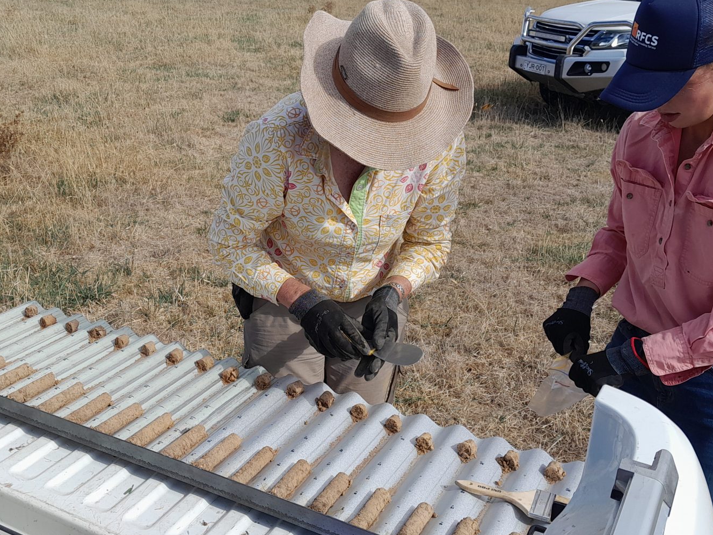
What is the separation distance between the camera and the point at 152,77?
11.4 meters

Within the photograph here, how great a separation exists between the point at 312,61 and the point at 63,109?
759 centimetres

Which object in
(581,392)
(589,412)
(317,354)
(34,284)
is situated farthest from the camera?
(34,284)

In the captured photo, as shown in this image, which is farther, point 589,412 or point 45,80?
point 45,80

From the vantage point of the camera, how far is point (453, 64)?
8.76 ft

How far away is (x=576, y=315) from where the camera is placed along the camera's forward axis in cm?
255

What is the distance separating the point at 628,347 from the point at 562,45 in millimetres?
7655

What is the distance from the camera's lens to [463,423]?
3900 mm

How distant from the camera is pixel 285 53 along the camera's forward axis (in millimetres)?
13520

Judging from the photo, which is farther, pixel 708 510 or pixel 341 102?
pixel 341 102

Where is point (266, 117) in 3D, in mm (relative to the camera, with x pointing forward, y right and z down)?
(2555, -290, -483)

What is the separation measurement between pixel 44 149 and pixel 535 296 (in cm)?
475

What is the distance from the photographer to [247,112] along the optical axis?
9482 millimetres

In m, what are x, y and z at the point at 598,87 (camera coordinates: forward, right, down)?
(8.87, 2.62, -1.96)

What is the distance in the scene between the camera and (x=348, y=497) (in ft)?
7.66

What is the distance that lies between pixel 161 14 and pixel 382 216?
1730cm

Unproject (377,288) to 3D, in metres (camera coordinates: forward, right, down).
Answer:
(2.82, 0.07, 0.07)

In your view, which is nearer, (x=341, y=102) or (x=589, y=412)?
(x=341, y=102)

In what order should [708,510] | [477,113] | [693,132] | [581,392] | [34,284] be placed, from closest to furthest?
[708,510] → [693,132] → [581,392] → [34,284] → [477,113]

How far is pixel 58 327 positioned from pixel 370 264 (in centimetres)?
131

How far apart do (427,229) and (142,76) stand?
947 cm

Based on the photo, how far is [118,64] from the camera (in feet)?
39.9

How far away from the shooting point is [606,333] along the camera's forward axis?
15.9ft
